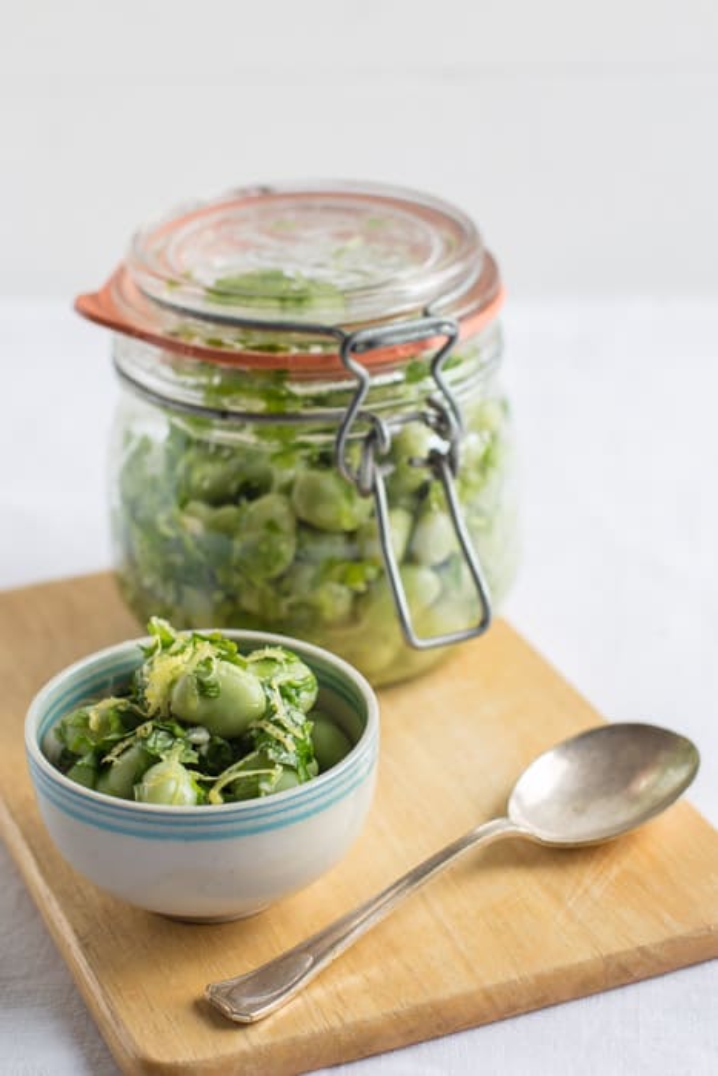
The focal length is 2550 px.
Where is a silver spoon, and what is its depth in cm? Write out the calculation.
Location: (538, 812)
Endpoints: (216, 1006), (681, 738)
Size in the image = sqrt((681 - 216)^2 + (1006 - 738)^2) = 537 px
Actual size ≈ 13.6 cm
Distance = focal length * actual size / size in the image = 2550 * 13.6 / 537 = 64.6 cm
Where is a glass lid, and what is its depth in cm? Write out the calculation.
Location: (306, 255)
Endpoints: (128, 262), (481, 249)
Size in the image = sqrt((481 - 128)^2 + (262 - 249)^2) = 353 px
Actual size ≈ 9.7 cm
Distance = focal length * actual size / size in the image = 2550 * 9.7 / 353 = 70.1 cm
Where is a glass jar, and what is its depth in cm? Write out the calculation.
Location: (312, 420)
Endpoints: (257, 189), (377, 683)
Size in the image = sqrt((377 - 257)^2 + (683 - 189)^2) = 508 px
Actual size ≈ 13.5 cm
Distance = focal length * actual size / size in the image = 2550 * 13.5 / 508 = 67.8 cm
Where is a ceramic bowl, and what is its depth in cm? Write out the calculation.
Location: (206, 836)
Endpoints: (40, 812), (369, 797)
Size in the image = sqrt((369 - 40)^2 + (812 - 797)^2) = 329 px
Actual size ≈ 7.6 cm
Distance = focal length * actual size / size in the image = 2550 * 7.6 / 329 = 58.9 cm
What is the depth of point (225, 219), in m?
0.726
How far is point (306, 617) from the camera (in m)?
0.675
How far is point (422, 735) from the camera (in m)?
0.689
